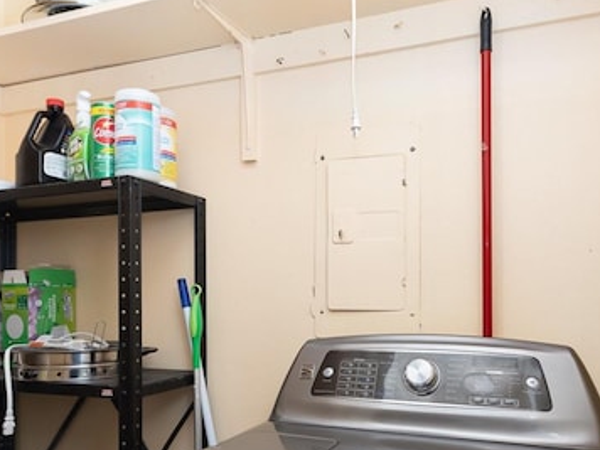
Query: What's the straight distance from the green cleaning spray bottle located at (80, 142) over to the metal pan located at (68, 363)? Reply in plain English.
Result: 0.60 m
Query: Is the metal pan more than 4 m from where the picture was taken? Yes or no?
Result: No.
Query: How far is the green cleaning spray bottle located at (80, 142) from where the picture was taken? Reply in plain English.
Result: I'd say 1.72 m.
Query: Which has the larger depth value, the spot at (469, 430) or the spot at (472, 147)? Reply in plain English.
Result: The farther one is the spot at (472, 147).
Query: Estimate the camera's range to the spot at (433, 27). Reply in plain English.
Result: About 1.66 m.
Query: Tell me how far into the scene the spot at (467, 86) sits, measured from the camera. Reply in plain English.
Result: Somewhere near 1.64 m.
